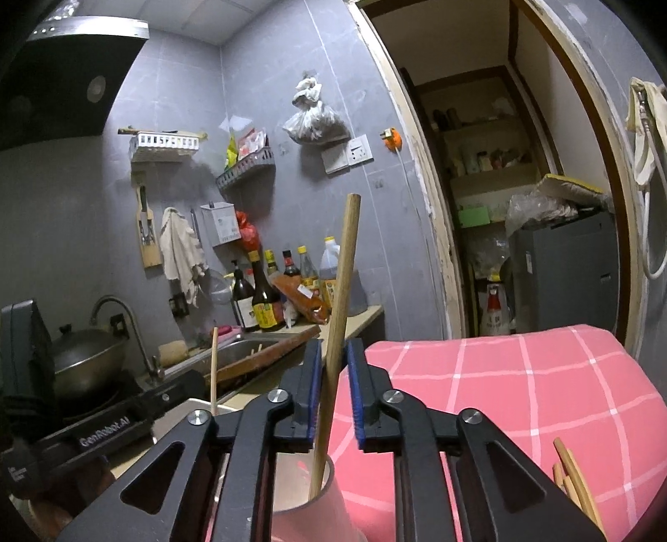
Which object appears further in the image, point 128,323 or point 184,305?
point 184,305

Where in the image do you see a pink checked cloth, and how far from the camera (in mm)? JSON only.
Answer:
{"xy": [500, 398], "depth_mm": 238}

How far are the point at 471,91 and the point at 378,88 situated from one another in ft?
4.92

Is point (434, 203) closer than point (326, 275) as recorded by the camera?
Yes

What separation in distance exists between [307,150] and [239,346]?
2.369 feet

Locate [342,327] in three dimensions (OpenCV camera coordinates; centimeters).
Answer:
(0.4, 2.6, 11.7)

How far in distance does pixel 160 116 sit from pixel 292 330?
100.3cm

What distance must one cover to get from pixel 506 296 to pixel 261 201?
1.60 meters

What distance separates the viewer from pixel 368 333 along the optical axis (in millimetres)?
882

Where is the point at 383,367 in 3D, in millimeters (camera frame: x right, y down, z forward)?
(85, 161, 409)

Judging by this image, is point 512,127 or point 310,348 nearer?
point 310,348

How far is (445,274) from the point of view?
2.382 ft

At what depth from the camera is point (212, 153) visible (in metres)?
0.96

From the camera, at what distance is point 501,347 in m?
0.34

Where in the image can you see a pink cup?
(306, 504)

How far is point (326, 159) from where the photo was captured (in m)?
0.82

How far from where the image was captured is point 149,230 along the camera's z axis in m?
0.70

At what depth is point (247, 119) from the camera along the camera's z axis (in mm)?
973

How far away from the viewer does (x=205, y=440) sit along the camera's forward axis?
55 millimetres

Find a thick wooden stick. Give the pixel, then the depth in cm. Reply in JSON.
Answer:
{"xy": [338, 319], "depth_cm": 11.8}
